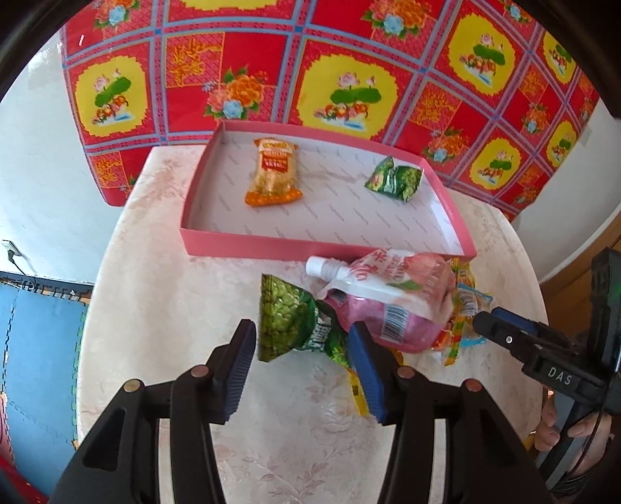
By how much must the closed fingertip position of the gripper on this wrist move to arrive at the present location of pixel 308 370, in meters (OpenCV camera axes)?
(0.005, 0.036, 0.017)

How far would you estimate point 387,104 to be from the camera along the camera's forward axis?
228 mm

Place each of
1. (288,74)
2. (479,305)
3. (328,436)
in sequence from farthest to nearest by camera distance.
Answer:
1. (288,74)
2. (479,305)
3. (328,436)

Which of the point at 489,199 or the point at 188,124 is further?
the point at 489,199

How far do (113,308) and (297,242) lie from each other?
0.484 feet

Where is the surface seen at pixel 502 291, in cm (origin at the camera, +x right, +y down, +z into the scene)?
(27.4, 3.7, 23.5)

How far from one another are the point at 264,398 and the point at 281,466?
0.049 meters

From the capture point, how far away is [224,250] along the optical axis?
6.62 inches

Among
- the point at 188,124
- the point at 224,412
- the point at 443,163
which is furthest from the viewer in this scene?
the point at 443,163

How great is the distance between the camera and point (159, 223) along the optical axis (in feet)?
0.589

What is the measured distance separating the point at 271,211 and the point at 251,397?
0.507ft

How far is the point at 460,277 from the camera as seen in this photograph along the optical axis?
192mm

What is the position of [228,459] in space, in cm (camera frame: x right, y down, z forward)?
(-4.4, 12.0, 10.3)

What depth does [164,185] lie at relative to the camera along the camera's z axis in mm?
203

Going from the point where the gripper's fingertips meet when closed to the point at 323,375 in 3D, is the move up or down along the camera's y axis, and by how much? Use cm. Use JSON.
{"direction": "down", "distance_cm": 4.0}

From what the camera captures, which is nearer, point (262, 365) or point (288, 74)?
point (262, 365)

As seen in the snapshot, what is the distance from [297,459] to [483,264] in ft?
1.020

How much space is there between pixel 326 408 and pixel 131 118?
36.4 centimetres

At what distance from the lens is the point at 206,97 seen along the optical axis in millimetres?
205

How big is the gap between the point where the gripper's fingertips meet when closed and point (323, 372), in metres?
0.045

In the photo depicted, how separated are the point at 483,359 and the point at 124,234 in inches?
14.33

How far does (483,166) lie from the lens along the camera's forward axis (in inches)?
11.49

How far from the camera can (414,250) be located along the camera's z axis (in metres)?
0.227

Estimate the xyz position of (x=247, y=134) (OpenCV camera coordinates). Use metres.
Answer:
(-0.064, -0.157, 0.250)

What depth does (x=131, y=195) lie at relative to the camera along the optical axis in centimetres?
19.1

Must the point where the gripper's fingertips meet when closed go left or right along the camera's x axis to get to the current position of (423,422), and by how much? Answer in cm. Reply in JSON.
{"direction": "right", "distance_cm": 3.5}

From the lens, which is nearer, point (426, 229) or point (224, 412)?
point (224, 412)
